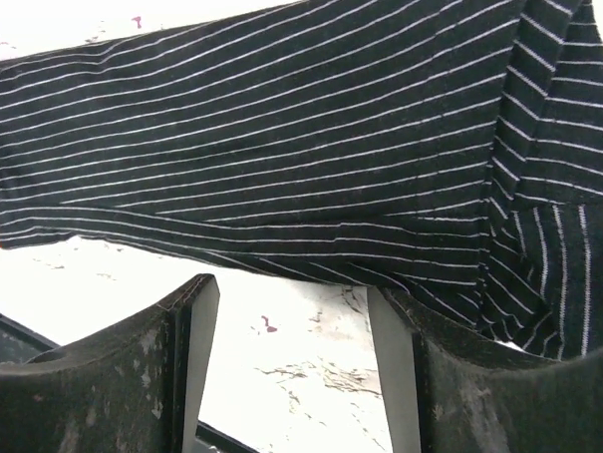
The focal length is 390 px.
If you stretched a string from the point at (232, 119) straight to the point at (547, 285), how long would it be?
A) 62 millimeters B) 109 millimeters
B
What distance separates the point at (32, 31) from the point at (72, 293)?
A) 146 millimeters B) 88 millimeters
A
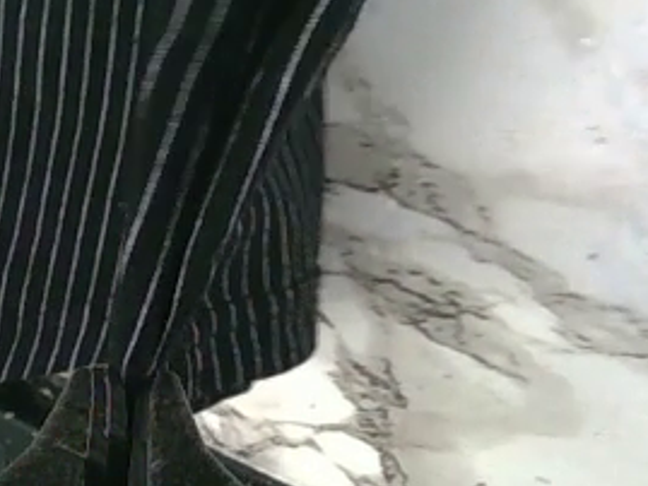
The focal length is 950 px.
If you stretched a string from the point at (376, 436) straight to the point at (586, 453), how long would it be?
A) 47 millimeters B) 214 millimeters C) 77 millimeters D) 129 millimeters
A
What distance separates the point at (8, 436) from the point at (205, 258)?
A) 75 millimeters B) 138 millimeters
B
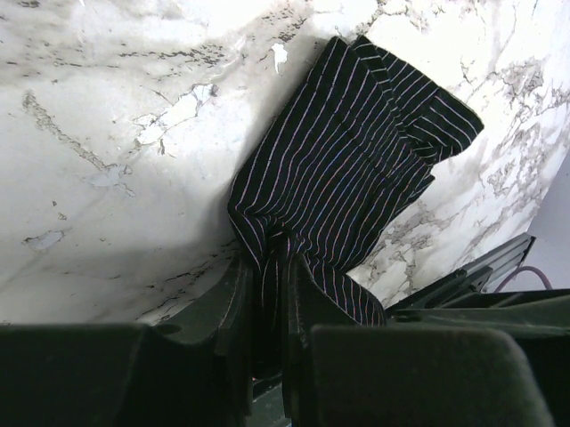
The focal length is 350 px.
If you stretched a string from the point at (554, 311) straight to the point at (194, 189), how long would it be?
A) 73 millimeters B) 151 millimeters C) 649 millimeters D) 313 millimeters
B
What distance separates the point at (119, 36) from the point at (526, 17)?
A) 279 millimeters B) 835 millimeters C) 483 millimeters
A
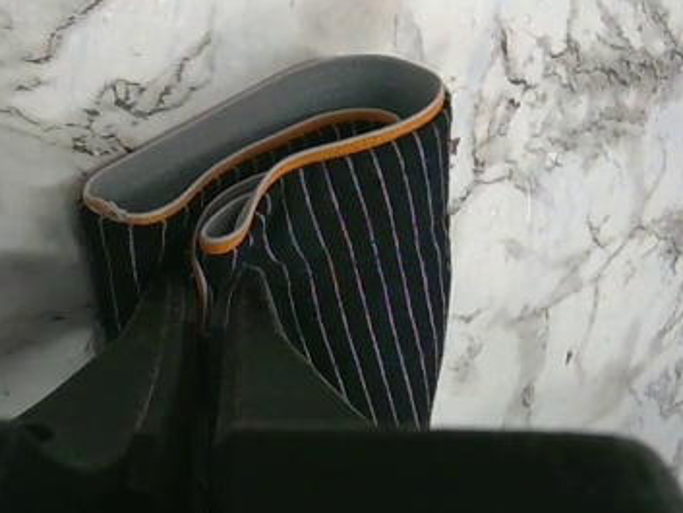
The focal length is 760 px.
If you stretched a string from the point at (643, 43) straight to the point at (565, 291), how long would it be?
A) 57 millimeters B) 100 millimeters
B
What distance separates the point at (453, 70) from the point at (641, 8)?
A) 182 millimeters B) 286 millimeters C) 116 millimeters
C
